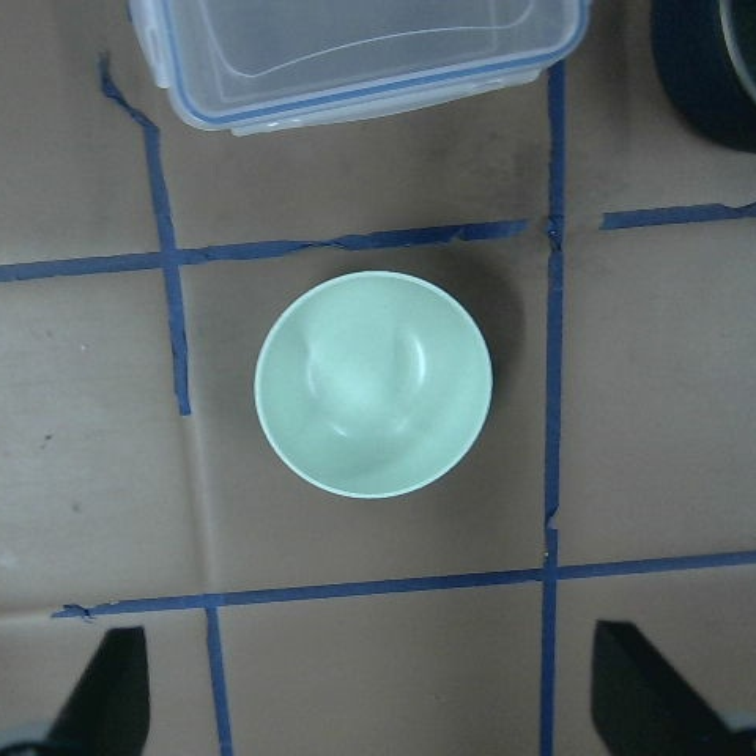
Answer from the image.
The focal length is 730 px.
Tell me the horizontal and vertical moves to align the end effector with the bowl at pixel (x=374, y=369). (Unit: cm)
Answer: Right: 2.4 cm and up: 3.8 cm
I need the approach-axis distance from the fingertips to the bowl at pixel (x=374, y=369). (Unit: cm)
Answer: 28.3 cm
